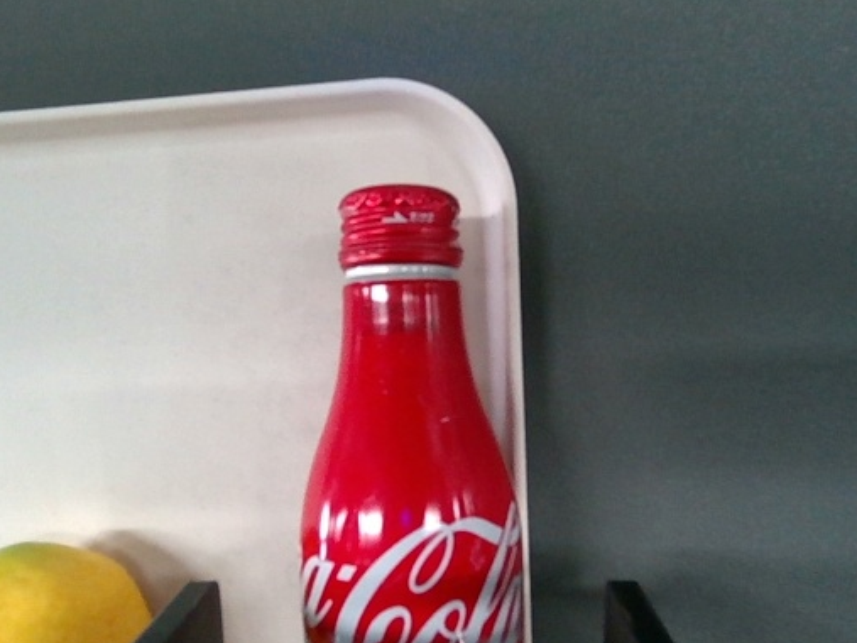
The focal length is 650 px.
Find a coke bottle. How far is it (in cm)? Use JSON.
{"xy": [411, 530], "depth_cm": 13.2}
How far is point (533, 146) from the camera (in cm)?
17.9
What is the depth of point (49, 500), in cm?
19.4
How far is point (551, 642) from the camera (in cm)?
18.3
